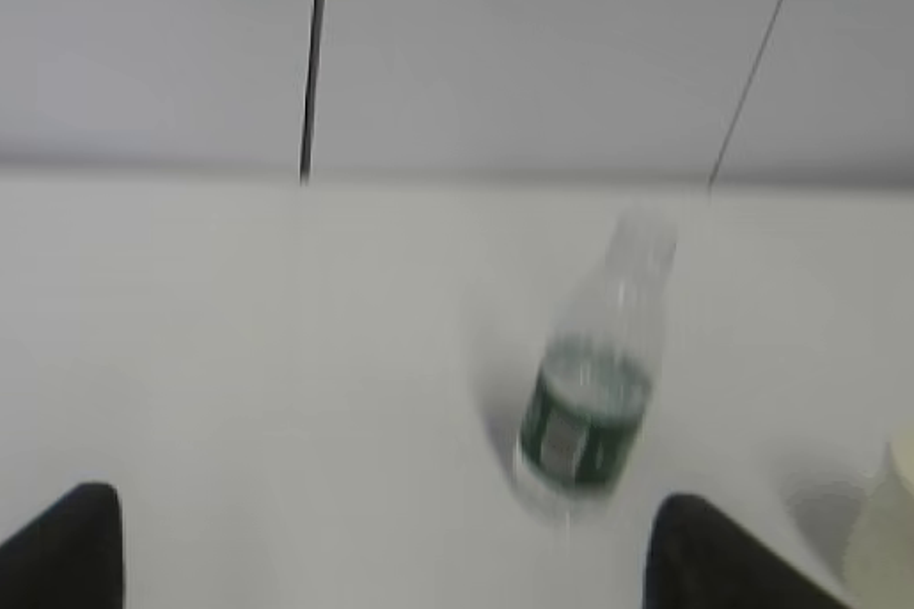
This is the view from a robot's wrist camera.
[request] Which one's nearer to the gripper jaws — the cup at 909,524 or the bottle at 591,384?
[reply] The jaws are nearer to one of the cup at 909,524 and the bottle at 591,384, namely the bottle.
